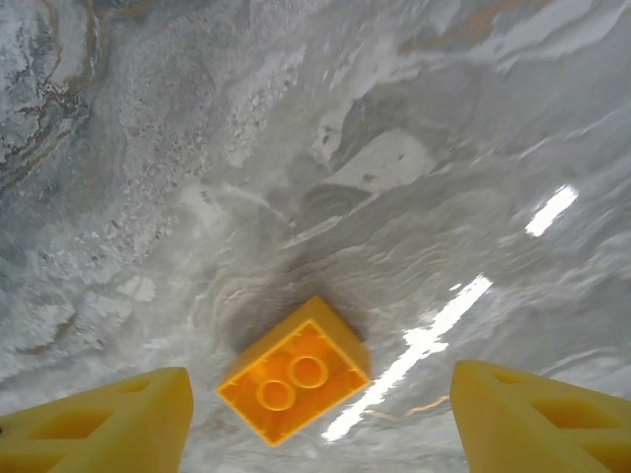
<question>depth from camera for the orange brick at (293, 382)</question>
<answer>5.4 in</answer>
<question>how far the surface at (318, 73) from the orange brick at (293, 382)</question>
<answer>4.3 in</answer>
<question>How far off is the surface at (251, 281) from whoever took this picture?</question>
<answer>6.0 in</answer>
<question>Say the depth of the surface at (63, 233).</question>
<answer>6.1 in</answer>
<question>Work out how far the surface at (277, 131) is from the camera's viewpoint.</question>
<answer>5.3 in</answer>
